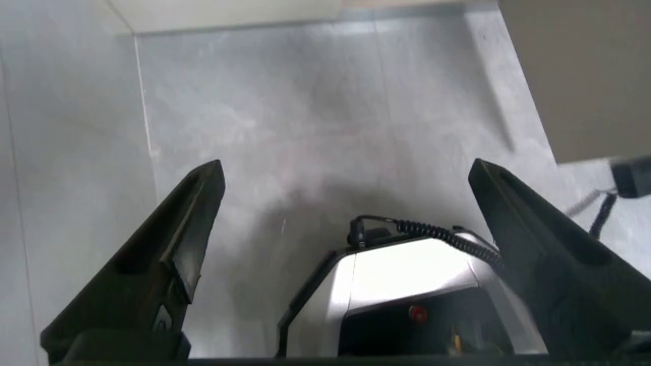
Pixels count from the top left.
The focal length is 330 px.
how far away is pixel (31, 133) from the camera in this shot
38.4 cm or so.

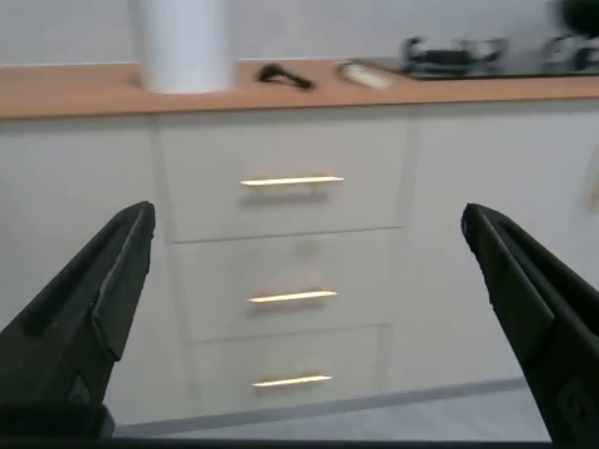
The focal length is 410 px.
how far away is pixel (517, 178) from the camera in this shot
78.2 cm or so.

